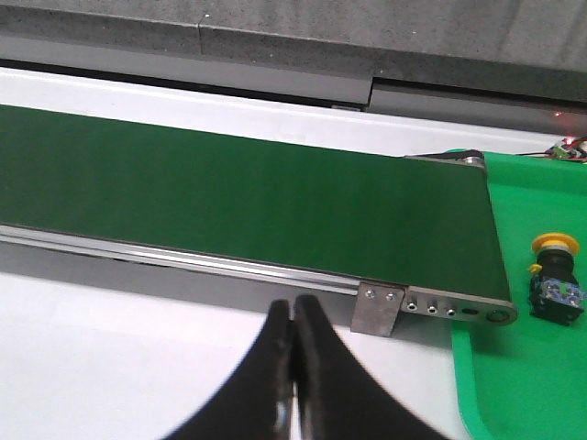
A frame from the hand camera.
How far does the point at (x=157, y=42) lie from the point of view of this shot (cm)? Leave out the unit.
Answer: 57.1
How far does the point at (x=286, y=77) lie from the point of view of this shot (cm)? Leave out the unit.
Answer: 59.2
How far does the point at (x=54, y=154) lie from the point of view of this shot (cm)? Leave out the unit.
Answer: 41.5
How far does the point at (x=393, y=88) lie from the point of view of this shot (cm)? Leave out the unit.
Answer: 58.7
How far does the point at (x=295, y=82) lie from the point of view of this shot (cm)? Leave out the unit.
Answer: 59.6
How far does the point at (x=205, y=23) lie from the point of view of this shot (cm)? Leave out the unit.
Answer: 55.3
